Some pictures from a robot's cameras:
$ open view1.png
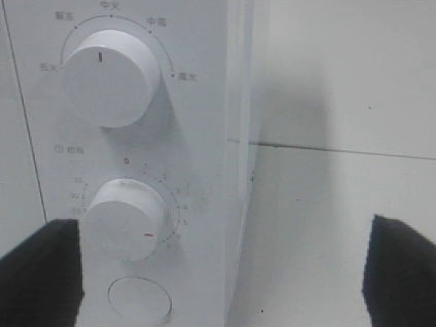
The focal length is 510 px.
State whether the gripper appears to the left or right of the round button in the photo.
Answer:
right
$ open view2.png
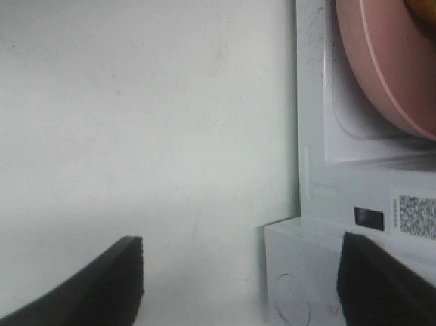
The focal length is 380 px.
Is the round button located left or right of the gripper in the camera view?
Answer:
right
